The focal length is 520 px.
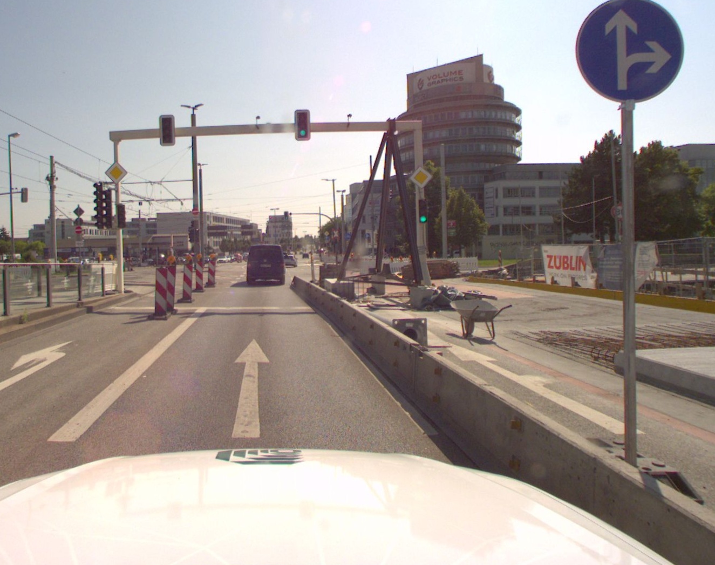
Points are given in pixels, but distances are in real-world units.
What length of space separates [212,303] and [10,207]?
117 ft

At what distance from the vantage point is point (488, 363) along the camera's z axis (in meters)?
7.67

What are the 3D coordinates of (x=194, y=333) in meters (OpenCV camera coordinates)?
(-3.20, 1.00, 9.81)

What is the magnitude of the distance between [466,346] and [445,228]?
157ft

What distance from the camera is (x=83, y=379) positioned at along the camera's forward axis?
19.3 ft

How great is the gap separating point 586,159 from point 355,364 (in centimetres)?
6766

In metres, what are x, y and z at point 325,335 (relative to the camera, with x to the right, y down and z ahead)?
(-0.66, 0.96, 9.70)

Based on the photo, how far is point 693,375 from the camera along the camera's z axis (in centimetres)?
662

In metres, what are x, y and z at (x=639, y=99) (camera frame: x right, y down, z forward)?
(1.55, -1.03, 3.31)

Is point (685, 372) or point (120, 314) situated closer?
point (685, 372)

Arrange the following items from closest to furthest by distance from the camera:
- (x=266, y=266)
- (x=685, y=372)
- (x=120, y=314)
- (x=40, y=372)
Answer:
(x=40, y=372) < (x=685, y=372) < (x=120, y=314) < (x=266, y=266)

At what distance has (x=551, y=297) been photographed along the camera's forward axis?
17047 millimetres

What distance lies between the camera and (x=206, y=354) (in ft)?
25.2

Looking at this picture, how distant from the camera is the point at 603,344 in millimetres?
8657

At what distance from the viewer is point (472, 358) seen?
26.1 feet

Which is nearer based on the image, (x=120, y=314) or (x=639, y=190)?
(x=120, y=314)

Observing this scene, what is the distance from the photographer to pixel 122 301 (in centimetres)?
1537

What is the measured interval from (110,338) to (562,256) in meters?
19.2

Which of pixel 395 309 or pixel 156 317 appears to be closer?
pixel 156 317

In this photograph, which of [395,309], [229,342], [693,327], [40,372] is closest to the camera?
[40,372]

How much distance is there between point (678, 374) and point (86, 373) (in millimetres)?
6993

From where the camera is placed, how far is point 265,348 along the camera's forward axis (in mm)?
8257

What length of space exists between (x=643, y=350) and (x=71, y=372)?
7427 mm
